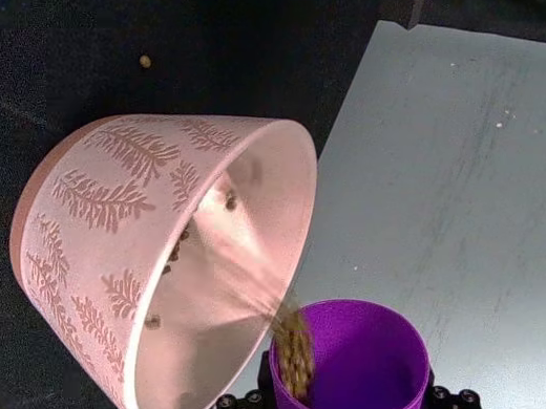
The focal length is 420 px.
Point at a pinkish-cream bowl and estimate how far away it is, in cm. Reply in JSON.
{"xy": [105, 223], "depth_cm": 12.8}
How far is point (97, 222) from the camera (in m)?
0.129
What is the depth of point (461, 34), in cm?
76.4
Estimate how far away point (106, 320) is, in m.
0.122
